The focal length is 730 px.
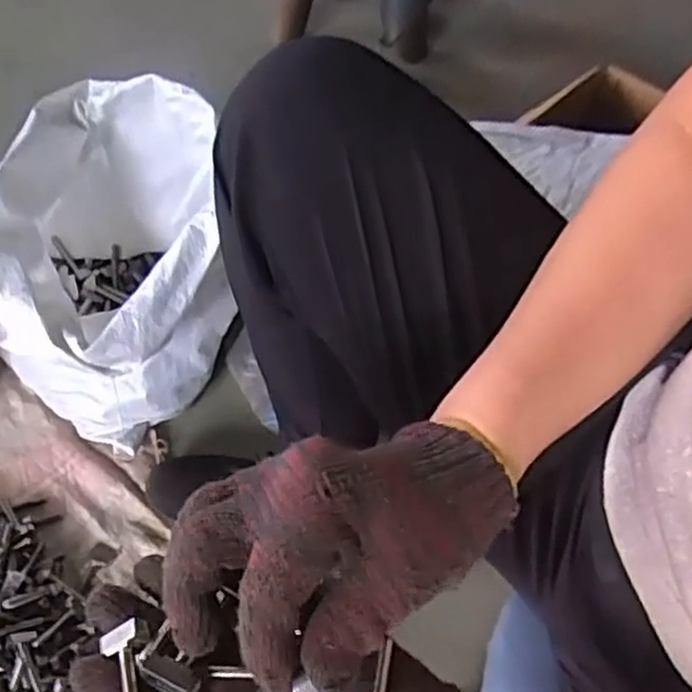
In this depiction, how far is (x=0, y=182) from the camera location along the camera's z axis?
0.59 m

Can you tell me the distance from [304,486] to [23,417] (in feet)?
1.87

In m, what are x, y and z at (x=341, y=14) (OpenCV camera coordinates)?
(-0.025, -0.519, 1.336)

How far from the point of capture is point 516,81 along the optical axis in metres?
1.30

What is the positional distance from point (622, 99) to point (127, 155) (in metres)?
0.56

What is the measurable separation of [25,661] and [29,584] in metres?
0.09

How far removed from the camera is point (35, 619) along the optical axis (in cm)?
57.4

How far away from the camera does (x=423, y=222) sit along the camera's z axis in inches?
17.06

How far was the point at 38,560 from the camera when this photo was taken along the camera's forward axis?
2.053ft

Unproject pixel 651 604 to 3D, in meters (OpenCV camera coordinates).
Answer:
(0.134, 0.119, 0.331)

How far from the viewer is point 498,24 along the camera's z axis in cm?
128.8

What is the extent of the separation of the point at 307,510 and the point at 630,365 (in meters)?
0.17

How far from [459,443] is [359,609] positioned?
0.08 m

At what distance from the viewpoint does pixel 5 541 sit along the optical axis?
60.9 centimetres

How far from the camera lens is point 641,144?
37.2cm

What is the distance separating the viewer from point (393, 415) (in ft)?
1.54

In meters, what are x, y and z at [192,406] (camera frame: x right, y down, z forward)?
(-0.170, 0.071, 0.775)

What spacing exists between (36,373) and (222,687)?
509 millimetres
